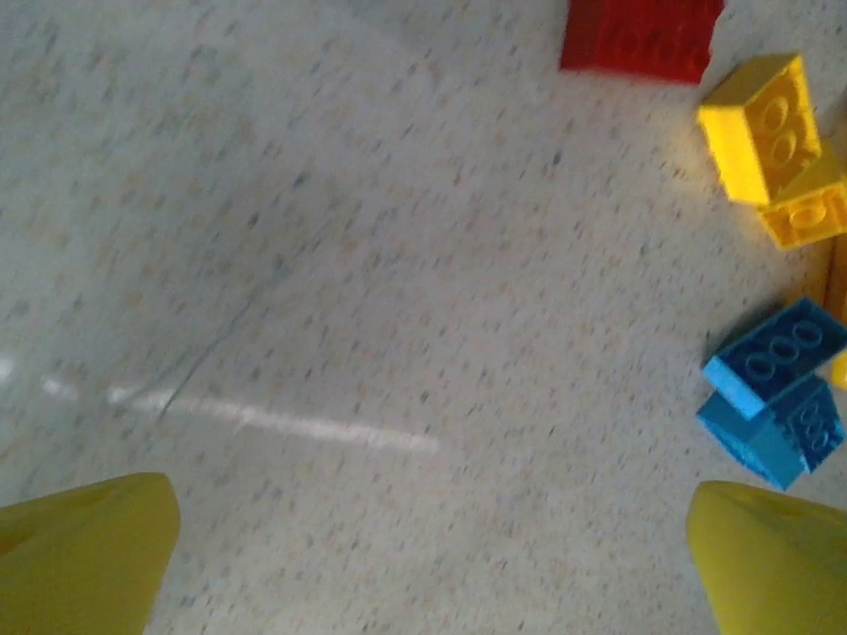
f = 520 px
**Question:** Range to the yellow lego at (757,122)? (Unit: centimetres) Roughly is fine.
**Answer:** 19 centimetres.

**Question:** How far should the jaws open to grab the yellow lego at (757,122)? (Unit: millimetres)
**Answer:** 40 millimetres.

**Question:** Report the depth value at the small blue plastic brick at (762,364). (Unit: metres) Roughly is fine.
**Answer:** 0.25 metres.

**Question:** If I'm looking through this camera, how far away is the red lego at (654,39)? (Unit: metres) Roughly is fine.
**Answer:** 0.17 metres.

